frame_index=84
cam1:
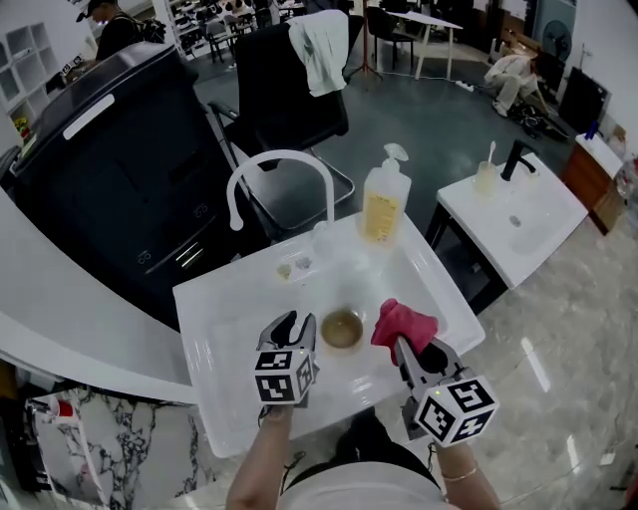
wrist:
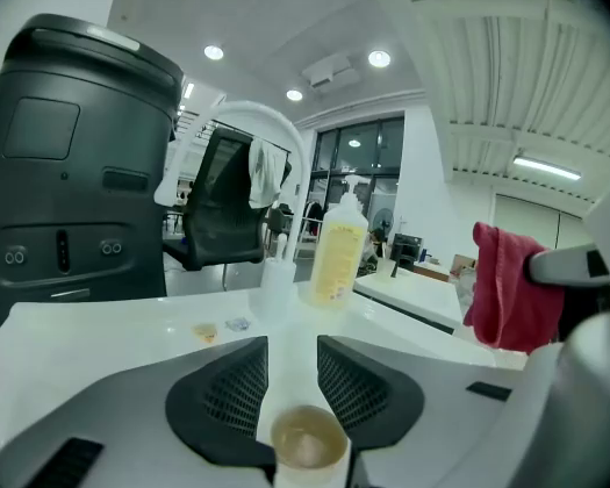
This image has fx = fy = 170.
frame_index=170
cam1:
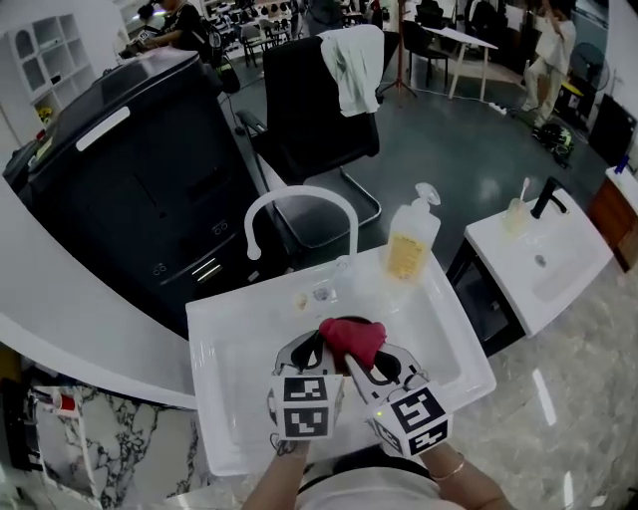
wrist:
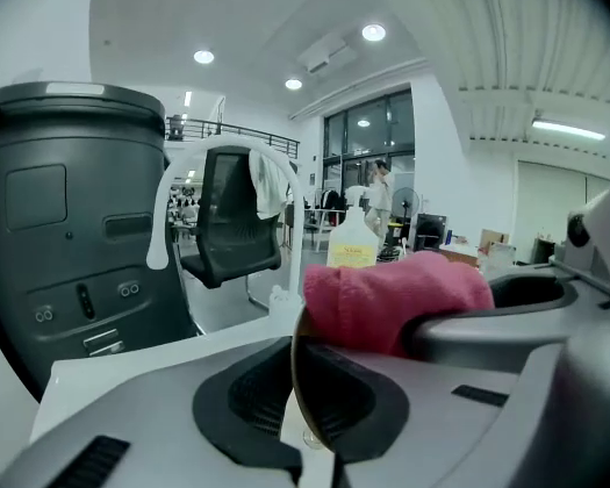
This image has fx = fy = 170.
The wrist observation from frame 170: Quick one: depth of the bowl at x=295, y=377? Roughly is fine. Looks like 0.1 metres.
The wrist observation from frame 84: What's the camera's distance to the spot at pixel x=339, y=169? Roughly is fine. It's about 6.1 metres away.
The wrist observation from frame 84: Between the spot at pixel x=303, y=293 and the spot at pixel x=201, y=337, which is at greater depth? I'd go with the spot at pixel x=303, y=293.
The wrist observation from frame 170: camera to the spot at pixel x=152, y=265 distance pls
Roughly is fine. It's about 0.2 metres away.
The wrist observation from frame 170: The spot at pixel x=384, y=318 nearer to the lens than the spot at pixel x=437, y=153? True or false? True
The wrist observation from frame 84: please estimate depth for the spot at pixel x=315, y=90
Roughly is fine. 4.9 metres.
